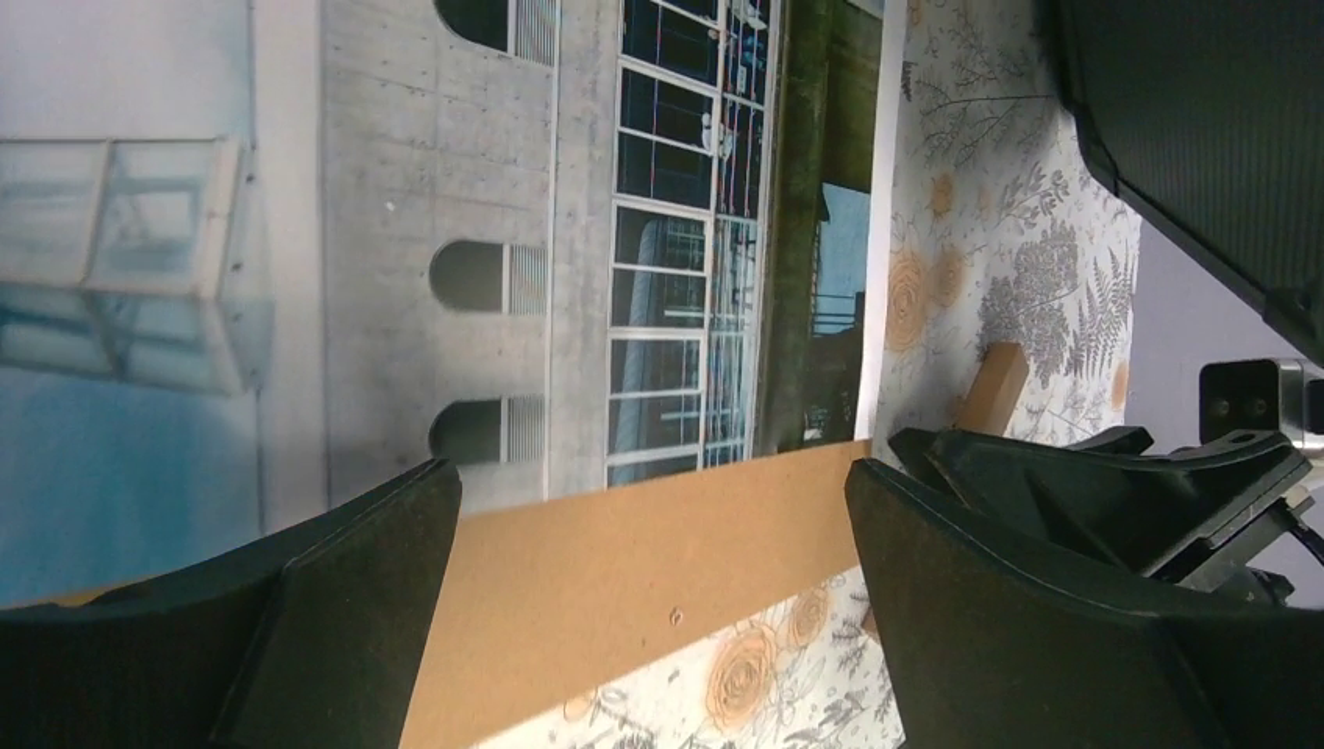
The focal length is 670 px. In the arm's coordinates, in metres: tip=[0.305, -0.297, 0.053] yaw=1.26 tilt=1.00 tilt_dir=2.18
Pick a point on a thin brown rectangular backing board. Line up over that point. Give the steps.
Thin brown rectangular backing board: at (595, 578)
Spot straight below the gripper: (556, 437)
Offset right in the picture ≈ 0.013 m
Offset up in the picture ≈ -0.044 m
Picture right, in the arm's axes = (cos(yaw), sin(yaw)) = (cos(1.26), sin(1.26)) = (0.306, 0.952)
Picture up, in the arm's axes = (-sin(yaw), cos(yaw)) = (-0.952, 0.306)
Move = offset right · picture right + offset up · picture up = 0.013 · (0.306, 0.952) + (-0.044) · (-0.952, 0.306) = (0.046, -0.001) m
New position = tip + move = (0.305, -0.297) + (0.046, -0.001) = (0.351, -0.298) m
Length of the move = √(0.046² + (-0.001)²) = 0.046 m
Lined up already (within 0.02 m)? 0.046 ≥ 0.02, so no
